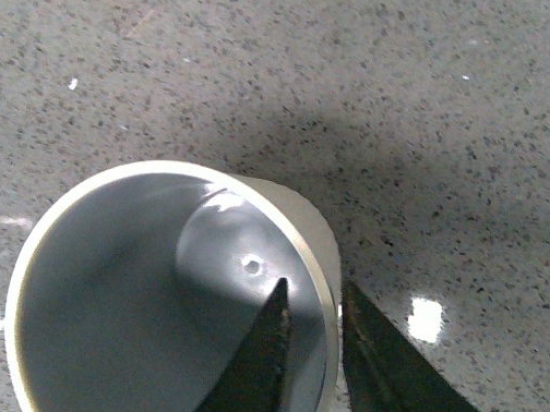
In camera coordinates, the spot at pixel column 433, row 271 has a depth of 17.9cm.
The estimated distance from the spot at pixel column 48, row 47 to the spot at pixel column 259, row 48 is 10.6cm.
Relative to the camera, the spot at pixel column 139, row 65 sits at a depth of 19.9cm.
